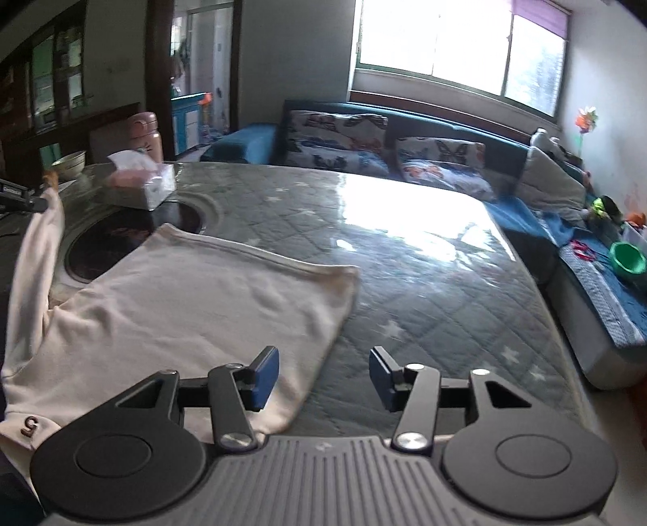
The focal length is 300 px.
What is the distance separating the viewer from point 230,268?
0.322 meters

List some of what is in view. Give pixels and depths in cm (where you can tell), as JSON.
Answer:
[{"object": "cream long-sleeved shirt", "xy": [194, 308], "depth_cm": 27.0}, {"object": "bowl", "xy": [70, 164]}, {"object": "sleeve", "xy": [37, 263]}, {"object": "tissue box", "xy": [142, 184], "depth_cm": 41.9}, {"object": "quilted grey table", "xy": [425, 283], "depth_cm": 33.6}, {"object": "blue sofa", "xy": [404, 134], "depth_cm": 170.3}]

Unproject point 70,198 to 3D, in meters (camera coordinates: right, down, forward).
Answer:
(-0.586, -0.188, 0.493)

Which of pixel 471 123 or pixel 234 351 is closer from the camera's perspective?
pixel 234 351

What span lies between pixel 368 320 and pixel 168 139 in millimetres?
2755

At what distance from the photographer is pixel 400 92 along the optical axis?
2096mm

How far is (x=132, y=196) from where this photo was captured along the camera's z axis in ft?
1.421

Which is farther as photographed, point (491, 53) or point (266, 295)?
point (491, 53)

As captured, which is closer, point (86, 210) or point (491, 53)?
point (86, 210)

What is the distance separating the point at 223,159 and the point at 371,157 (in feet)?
2.813

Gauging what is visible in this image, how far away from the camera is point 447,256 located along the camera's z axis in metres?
0.390

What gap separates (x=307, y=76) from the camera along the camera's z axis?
1.690 meters

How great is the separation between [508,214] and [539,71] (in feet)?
6.412

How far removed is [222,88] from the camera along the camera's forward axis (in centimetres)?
362.7

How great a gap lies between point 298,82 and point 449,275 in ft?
6.341

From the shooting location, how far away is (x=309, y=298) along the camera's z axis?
290 millimetres

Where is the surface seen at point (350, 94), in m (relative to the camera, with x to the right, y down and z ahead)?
(0.194, -1.336, 1.864)

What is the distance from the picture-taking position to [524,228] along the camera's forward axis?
1299mm
